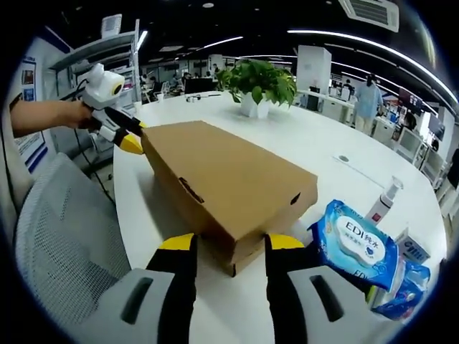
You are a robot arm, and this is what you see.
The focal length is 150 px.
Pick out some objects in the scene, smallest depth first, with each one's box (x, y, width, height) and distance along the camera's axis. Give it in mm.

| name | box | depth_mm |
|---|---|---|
| green potted plant | [217, 60, 80, 58] | 553 |
| black monitor | [185, 78, 30, 16] | 2618 |

